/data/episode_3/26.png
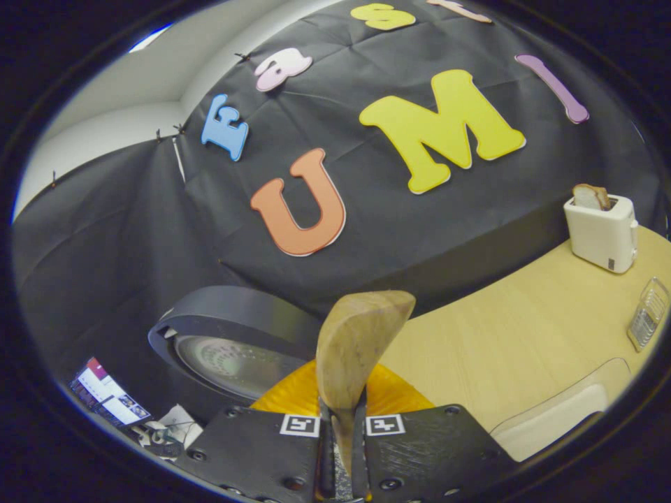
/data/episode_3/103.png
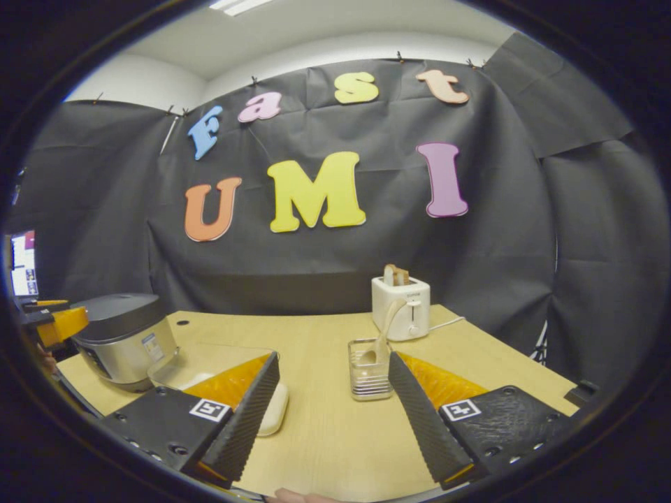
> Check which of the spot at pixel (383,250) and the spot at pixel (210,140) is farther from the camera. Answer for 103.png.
the spot at pixel (210,140)
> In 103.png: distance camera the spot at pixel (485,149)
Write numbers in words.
six hundred fifty-eight millimetres
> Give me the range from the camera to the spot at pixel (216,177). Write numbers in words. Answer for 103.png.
eight hundred sixty-seven millimetres
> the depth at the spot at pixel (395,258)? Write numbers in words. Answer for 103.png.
seven hundred fifty-five millimetres
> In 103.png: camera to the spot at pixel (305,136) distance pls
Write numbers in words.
seven hundred ninety-nine millimetres
